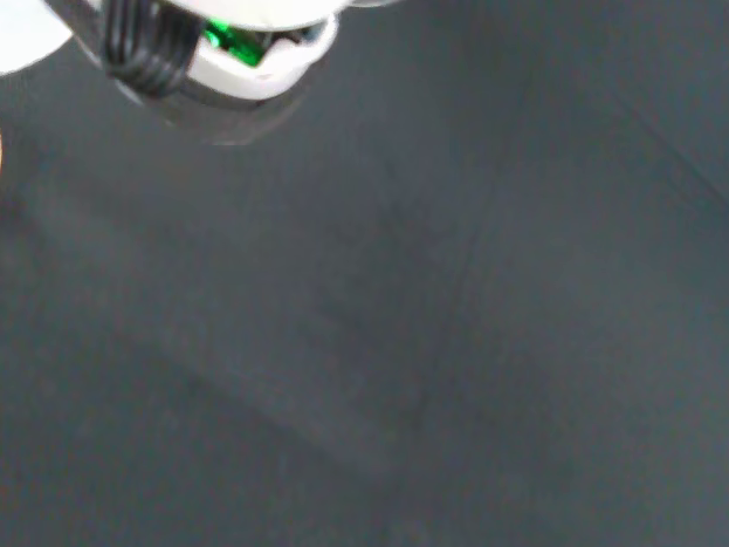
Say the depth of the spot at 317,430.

0.353 m

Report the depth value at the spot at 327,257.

0.390 m

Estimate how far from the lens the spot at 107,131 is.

0.340 m

